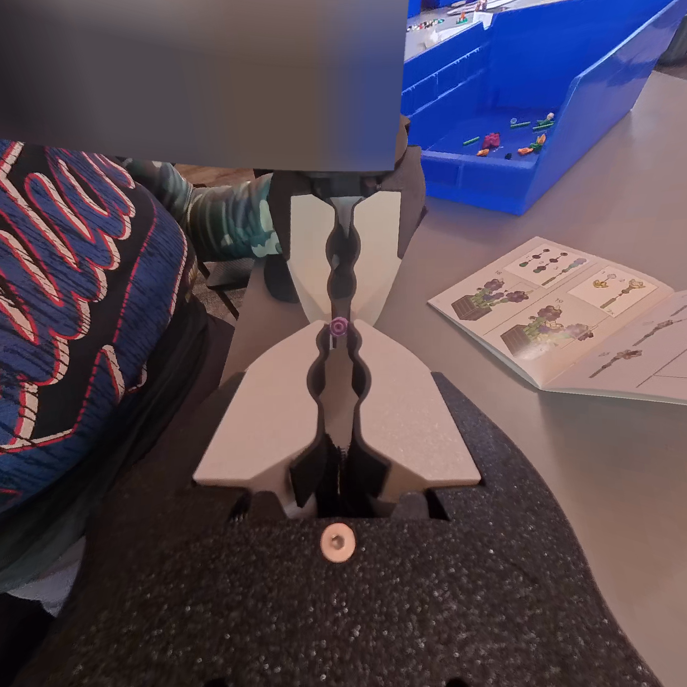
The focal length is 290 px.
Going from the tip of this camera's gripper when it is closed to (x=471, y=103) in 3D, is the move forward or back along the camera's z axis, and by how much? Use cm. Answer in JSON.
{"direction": "forward", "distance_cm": 28.5}

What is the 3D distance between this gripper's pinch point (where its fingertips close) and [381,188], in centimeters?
8.7

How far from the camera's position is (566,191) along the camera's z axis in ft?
0.936

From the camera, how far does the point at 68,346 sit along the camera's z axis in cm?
15.0

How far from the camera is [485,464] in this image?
0.068 meters

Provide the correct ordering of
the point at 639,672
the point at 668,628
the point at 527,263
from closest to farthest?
1. the point at 639,672
2. the point at 668,628
3. the point at 527,263

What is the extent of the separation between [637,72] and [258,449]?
1.563 ft

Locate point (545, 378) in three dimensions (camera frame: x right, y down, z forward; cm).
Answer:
(12.1, 2.1, 17.2)

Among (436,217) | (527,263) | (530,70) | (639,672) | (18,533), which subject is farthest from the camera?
(530,70)

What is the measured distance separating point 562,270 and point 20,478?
0.351 m

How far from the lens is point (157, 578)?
4.5cm

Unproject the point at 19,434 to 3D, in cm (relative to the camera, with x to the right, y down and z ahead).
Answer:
(-14.7, 4.1, 13.1)

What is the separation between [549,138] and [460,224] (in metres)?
0.090

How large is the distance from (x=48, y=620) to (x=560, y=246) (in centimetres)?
56.3

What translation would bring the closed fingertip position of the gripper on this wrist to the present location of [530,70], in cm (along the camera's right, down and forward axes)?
(25.8, -36.6, 25.1)

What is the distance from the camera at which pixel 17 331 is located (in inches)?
5.27

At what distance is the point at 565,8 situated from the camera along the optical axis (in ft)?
1.126

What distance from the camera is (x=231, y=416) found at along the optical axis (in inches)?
3.11

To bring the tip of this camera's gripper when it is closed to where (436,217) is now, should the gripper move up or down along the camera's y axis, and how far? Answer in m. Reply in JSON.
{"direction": "up", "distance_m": 0.126}

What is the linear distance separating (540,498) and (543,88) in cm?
56.3

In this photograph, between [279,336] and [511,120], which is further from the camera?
[511,120]

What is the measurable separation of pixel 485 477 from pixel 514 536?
0.012 metres

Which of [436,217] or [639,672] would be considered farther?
[436,217]

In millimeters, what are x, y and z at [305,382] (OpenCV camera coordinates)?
(-12, 12, 91)

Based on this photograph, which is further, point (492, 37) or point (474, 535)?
point (492, 37)

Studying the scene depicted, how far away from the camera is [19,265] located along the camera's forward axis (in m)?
0.141

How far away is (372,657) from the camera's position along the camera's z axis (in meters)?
0.039
